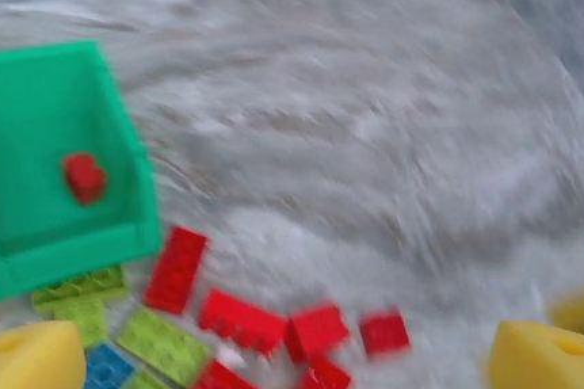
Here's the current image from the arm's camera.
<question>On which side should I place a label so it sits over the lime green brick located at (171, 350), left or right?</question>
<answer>left</answer>
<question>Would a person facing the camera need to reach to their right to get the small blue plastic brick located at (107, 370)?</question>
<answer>yes</answer>
